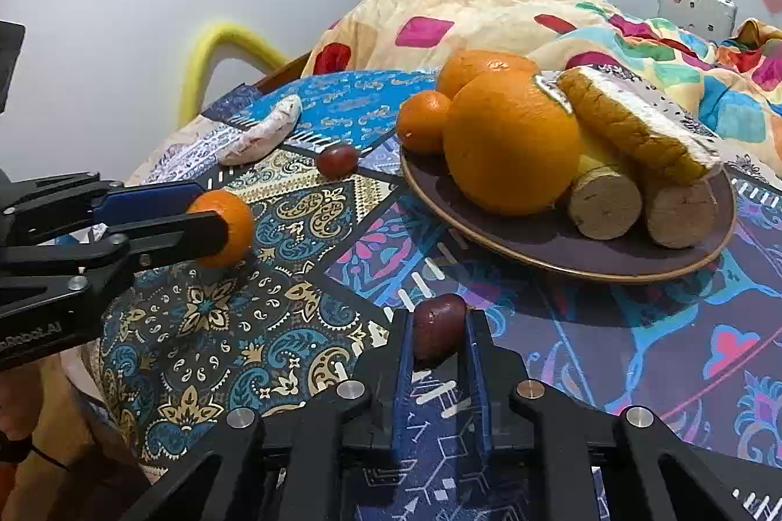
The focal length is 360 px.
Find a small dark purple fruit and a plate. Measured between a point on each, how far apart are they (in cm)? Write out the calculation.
Small dark purple fruit: at (437, 317), depth ≈ 11.7 cm
Plate: at (546, 239), depth ≈ 14.8 cm
Offset in the image plane ≈ 5.4 cm
Depth offset = 14.8 - 11.7 = 3.1 cm
Total distance = sqrt(offset in the image plane^2 + depth offset^2) = sqrt(5.4^2 + 3.1^2) = 6.2 cm
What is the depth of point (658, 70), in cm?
41.3
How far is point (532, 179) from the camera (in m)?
0.131
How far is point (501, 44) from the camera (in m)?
0.472
